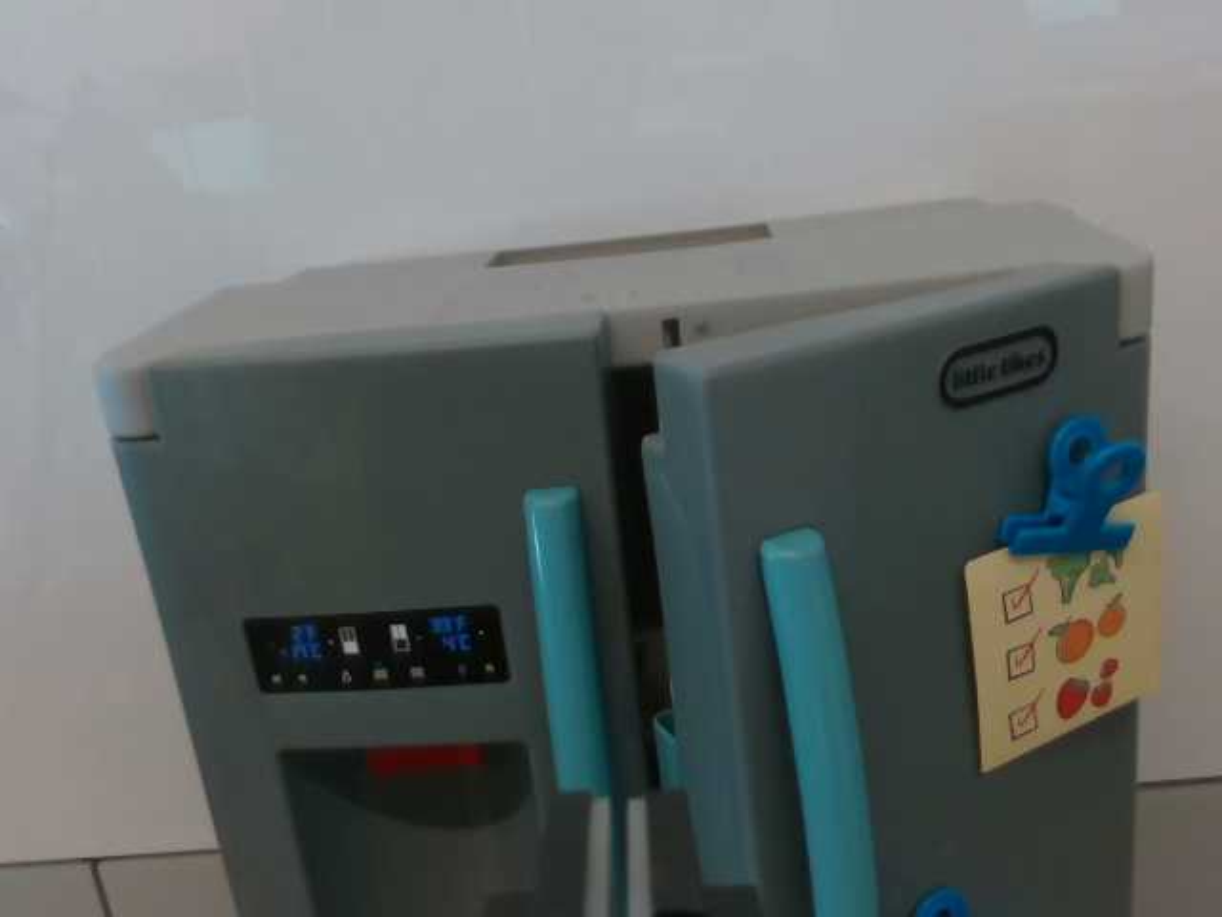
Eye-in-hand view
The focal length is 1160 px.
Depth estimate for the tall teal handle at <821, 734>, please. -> about 13.2 inches
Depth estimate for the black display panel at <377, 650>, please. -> about 16.5 inches
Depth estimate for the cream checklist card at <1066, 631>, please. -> about 15.6 inches
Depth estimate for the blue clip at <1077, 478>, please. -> about 15.0 inches
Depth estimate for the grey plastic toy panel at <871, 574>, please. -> about 14.0 inches
